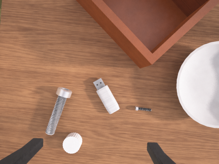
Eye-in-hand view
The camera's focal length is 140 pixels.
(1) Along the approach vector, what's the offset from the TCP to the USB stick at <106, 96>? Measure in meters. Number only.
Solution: 0.062
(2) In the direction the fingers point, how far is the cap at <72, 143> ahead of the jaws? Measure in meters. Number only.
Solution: 0.058
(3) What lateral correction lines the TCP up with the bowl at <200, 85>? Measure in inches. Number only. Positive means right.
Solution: +5.2
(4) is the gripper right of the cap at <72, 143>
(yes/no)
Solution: yes
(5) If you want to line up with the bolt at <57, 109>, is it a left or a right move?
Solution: left
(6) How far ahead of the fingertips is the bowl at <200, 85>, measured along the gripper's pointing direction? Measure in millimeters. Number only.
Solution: 65
